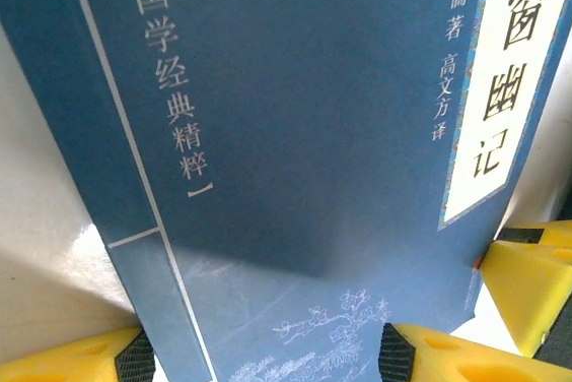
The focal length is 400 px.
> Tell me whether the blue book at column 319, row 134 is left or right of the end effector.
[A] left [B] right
[B]
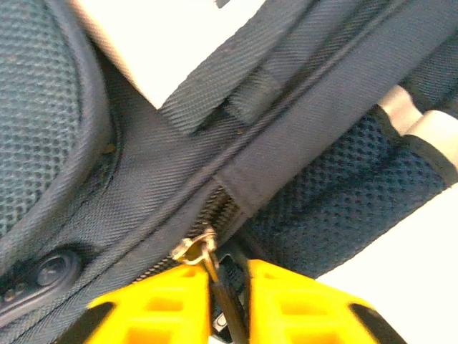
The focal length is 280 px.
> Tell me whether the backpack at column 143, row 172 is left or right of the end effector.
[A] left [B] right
[A]
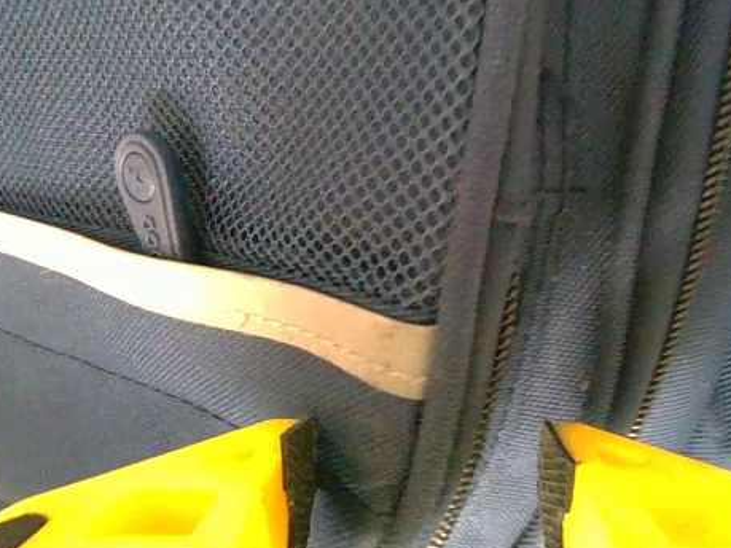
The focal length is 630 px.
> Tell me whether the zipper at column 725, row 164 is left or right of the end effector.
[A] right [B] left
[A]
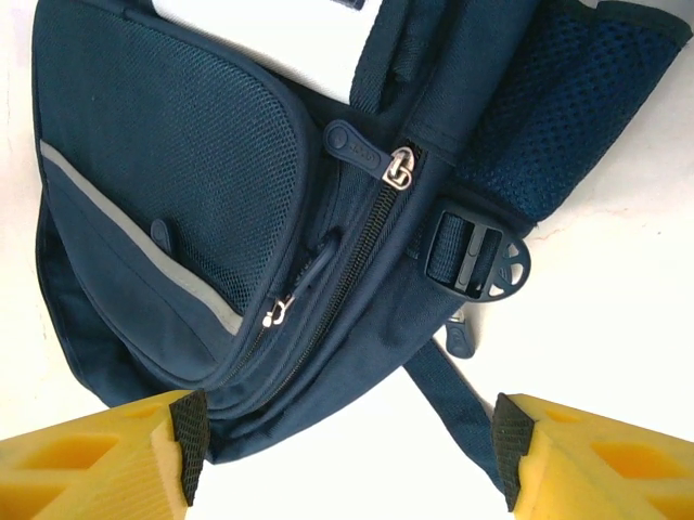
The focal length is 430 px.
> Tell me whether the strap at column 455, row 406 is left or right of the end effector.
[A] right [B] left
[A]
